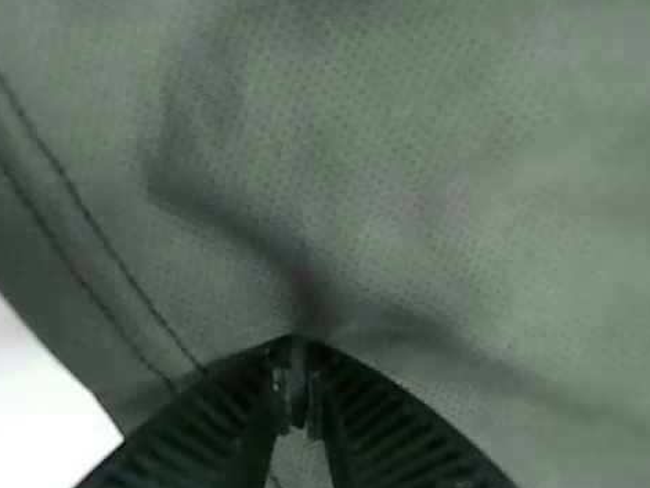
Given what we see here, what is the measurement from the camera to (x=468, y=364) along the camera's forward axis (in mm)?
132

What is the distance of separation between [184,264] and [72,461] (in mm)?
56

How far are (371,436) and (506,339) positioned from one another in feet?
0.15

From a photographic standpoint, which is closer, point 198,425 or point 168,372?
point 198,425

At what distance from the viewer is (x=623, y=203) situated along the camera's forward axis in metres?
0.12

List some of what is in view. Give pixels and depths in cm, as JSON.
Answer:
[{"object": "dark shirt", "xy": [419, 162], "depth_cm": 11.1}]

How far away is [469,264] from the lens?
0.387ft

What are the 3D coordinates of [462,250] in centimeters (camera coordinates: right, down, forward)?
(2.6, 0.1, 11.7)

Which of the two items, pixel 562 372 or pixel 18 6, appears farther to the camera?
pixel 562 372

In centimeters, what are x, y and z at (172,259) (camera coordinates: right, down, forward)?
(-2.8, 0.3, 11.7)

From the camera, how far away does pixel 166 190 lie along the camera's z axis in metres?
0.11

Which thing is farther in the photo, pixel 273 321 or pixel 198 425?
pixel 273 321

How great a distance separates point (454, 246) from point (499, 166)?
17 millimetres

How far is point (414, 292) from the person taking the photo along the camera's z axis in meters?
0.12

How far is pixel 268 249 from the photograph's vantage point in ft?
0.38

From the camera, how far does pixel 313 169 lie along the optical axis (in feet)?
0.36

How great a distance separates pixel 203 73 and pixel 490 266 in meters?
0.06

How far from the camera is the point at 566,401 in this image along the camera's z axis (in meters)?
0.14
